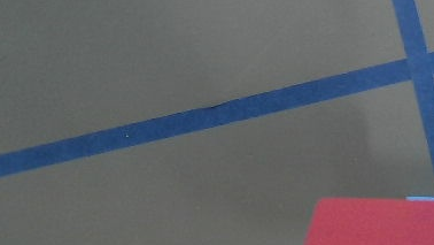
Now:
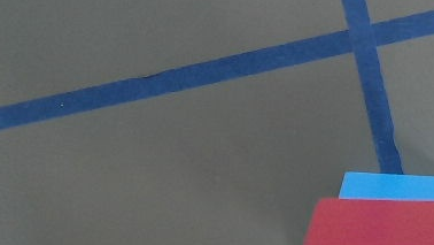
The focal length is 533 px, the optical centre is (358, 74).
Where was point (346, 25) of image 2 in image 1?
[404, 55]
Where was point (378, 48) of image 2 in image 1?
out of view
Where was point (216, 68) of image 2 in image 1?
[279, 97]
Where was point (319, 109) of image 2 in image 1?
[380, 136]
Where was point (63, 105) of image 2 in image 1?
[129, 136]
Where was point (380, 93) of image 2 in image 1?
out of view
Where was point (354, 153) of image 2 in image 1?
[414, 178]
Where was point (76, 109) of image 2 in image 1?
[141, 140]
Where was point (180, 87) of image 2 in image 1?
[245, 117]
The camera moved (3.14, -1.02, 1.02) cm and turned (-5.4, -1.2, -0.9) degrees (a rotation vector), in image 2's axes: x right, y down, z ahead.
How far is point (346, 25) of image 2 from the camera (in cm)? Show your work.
Match in image 1: (404, 55)
Lens distortion: small
Corrected for the turn = (404, 55) rotated by (5.4, 1.2, 0.9) degrees = (416, 5)
Shift in x = 416 - 346 = 70 px
Pixels from centre = 416 - 358 = 58 px
Depth = (focal length × move right - pixels from centre × move ahead) / shift = (533 × 3.14 - 58 × 1.02) / 70 = (1673.62 - 59.16) / 70 = 1614.46 / 70 = 23.1 cm
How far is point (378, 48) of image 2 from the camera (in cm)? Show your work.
Match in image 1: out of view, so can't triangulate
Depth ≈ 23.1 cm
